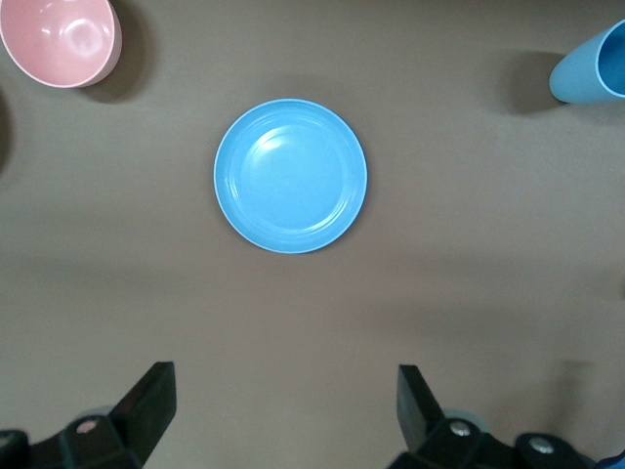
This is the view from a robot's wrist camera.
- I'm the arm. In my wrist camera, how far is the blue plate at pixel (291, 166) above or below where I'm pointing? A rough figure will do. Use a full sentence.
- In the gripper frame, the vertical correction needed to align with the blue plate is 11 centimeters up.
- What's the camera's distance to the blue plate? A rough figure will do. Use a full sentence.
- Relative to the camera, the blue plate sits at a depth of 51 centimeters.
